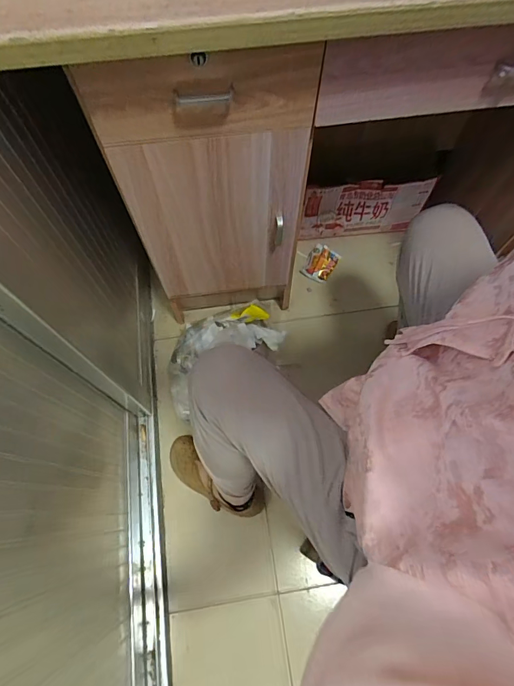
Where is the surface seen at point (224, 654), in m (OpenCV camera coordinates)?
(-0.064, 0.605, 0.768)

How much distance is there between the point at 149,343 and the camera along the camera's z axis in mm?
991

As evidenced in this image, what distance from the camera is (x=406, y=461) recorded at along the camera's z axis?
28.3 cm

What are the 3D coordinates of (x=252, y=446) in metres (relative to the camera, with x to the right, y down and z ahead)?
(-0.005, 0.134, 0.513)

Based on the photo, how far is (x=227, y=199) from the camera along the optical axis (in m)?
0.619

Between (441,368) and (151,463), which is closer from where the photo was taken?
(441,368)

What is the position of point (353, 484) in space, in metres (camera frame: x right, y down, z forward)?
(0.110, 0.161, 0.452)

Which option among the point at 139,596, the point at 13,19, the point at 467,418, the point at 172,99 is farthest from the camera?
the point at 139,596

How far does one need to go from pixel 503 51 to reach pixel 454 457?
1.617ft

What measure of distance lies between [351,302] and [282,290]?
0.199 meters

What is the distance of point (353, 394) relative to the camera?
1.631 feet

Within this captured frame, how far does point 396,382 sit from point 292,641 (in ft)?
2.326

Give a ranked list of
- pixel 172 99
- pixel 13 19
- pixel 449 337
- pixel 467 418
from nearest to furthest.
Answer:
pixel 467 418
pixel 449 337
pixel 13 19
pixel 172 99

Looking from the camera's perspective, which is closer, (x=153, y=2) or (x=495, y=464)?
(x=495, y=464)

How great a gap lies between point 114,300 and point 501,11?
77.2 centimetres

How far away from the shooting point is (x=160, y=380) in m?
0.984

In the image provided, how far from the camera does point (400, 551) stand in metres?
0.235

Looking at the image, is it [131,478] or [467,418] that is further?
[131,478]

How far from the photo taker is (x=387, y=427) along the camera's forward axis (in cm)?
30.7

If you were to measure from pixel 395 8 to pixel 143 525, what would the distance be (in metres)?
0.925

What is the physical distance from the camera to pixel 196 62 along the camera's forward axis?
1.363 feet

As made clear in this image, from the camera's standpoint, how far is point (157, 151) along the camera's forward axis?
52.3 cm

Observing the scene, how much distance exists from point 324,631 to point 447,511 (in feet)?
0.380
